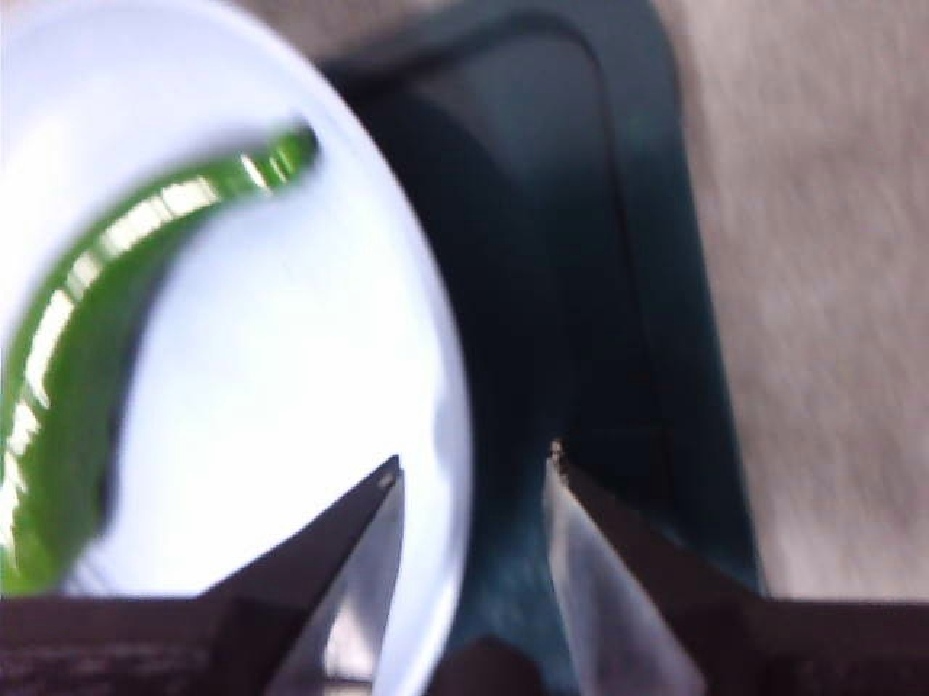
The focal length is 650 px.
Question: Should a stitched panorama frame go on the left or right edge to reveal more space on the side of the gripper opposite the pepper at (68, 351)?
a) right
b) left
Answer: a

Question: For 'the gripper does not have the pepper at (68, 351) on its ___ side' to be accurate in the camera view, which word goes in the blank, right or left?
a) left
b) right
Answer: b

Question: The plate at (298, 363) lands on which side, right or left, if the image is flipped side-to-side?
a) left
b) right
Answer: b

